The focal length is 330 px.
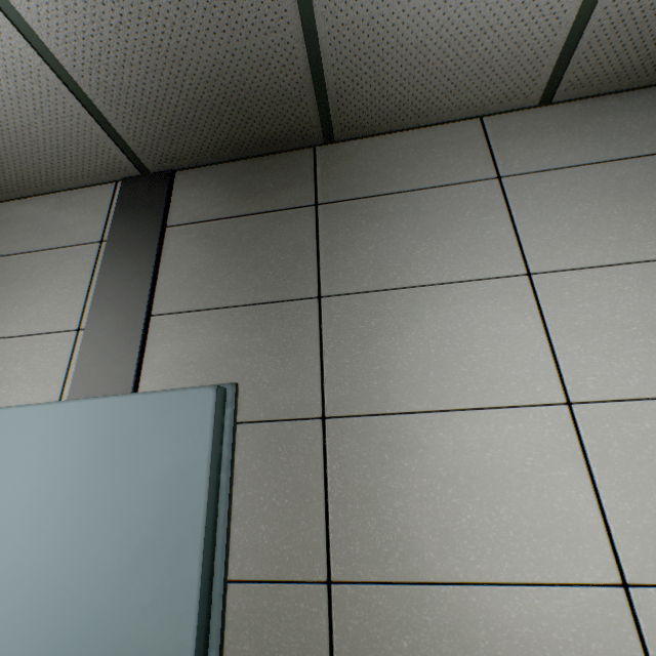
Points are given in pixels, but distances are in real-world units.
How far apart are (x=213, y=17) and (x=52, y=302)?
141 centimetres

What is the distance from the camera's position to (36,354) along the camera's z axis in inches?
58.8

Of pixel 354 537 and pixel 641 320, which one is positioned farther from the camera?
pixel 641 320

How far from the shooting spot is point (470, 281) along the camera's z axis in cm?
128

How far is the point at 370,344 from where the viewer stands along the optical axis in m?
1.25

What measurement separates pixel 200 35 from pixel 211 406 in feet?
4.42

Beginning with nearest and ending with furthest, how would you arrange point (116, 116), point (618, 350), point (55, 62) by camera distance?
point (618, 350) → point (55, 62) → point (116, 116)

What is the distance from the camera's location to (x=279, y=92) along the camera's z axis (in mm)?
1415

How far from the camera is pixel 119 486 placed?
3.33 feet

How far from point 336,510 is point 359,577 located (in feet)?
0.62

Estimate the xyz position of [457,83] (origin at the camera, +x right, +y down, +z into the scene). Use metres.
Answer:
(0.56, -1.05, 1.41)

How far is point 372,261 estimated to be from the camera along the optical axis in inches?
54.5

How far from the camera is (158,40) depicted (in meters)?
1.22

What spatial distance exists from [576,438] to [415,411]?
0.49 metres

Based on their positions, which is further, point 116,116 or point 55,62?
point 116,116

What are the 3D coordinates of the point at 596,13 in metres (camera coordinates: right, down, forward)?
(0.99, -1.16, 1.21)

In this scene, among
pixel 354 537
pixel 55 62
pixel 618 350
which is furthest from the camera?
pixel 55 62

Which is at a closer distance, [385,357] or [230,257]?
[385,357]

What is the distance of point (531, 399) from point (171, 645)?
48.8 inches

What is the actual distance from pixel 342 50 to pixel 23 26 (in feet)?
3.79

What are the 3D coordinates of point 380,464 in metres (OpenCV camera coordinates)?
(0.18, 0.46, 1.10)

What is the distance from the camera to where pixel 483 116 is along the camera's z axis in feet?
5.15

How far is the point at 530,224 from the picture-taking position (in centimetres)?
133
